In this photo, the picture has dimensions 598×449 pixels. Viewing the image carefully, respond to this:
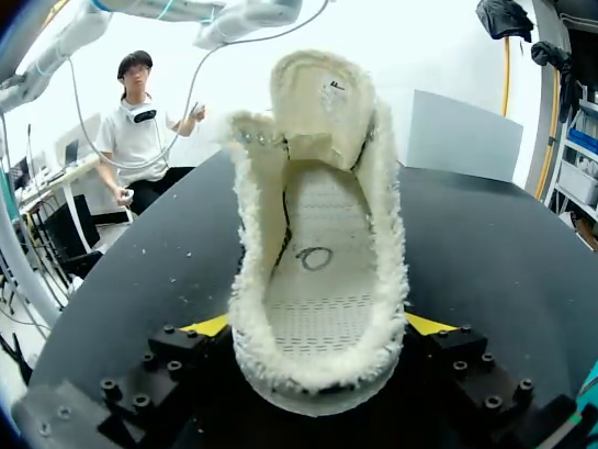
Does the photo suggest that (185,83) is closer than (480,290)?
No

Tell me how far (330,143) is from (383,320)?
15.0 centimetres

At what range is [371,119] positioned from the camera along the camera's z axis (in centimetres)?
11.4

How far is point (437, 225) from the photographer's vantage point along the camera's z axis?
0.647ft

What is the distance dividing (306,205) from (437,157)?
1.000 feet

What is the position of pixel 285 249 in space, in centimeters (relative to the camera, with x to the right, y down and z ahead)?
(-0.9, 1.7, 15.5)

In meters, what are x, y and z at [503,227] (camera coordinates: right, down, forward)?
(0.237, 0.000, 0.191)

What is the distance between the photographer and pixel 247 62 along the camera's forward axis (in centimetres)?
108.6

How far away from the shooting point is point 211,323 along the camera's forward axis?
92mm

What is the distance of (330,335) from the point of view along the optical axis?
0.312ft

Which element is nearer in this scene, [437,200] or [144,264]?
[144,264]

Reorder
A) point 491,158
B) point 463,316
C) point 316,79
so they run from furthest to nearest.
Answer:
1. point 491,158
2. point 316,79
3. point 463,316

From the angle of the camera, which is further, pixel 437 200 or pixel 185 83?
pixel 185 83

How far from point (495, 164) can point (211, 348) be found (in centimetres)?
53.6

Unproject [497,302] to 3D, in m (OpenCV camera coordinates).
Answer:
(0.137, 0.053, 0.108)

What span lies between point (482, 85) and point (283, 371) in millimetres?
2024

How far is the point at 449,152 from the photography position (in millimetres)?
339

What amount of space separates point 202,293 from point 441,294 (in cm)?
15.5

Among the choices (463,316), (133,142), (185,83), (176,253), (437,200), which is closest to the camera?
(463,316)

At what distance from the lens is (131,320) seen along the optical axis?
0.111 m

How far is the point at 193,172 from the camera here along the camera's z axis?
37.2cm

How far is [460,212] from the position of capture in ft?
0.725

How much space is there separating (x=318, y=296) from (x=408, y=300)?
0.057m
